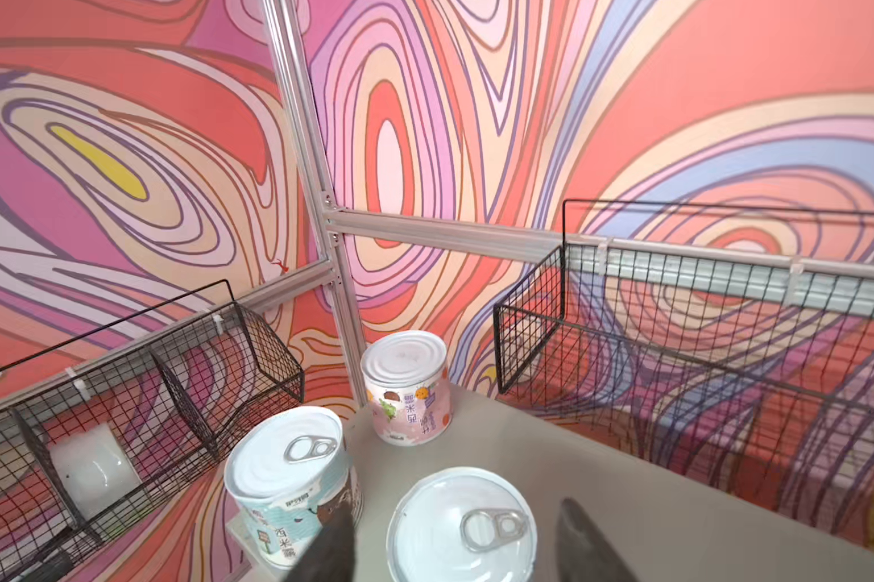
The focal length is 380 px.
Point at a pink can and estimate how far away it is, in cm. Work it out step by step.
Location: (404, 365)
Edges: (368, 393), (448, 383)
Apparent size = sqrt((448 - 368)^2 + (393 - 383)^2) = 81 px
Physical size: about 6.6 cm
Distance from the camera = focal length * physical size / apparent size = 380 * 6.6 / 81 = 31.0 cm
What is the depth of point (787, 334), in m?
0.362
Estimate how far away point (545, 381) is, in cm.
55.6
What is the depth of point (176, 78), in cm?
48.4
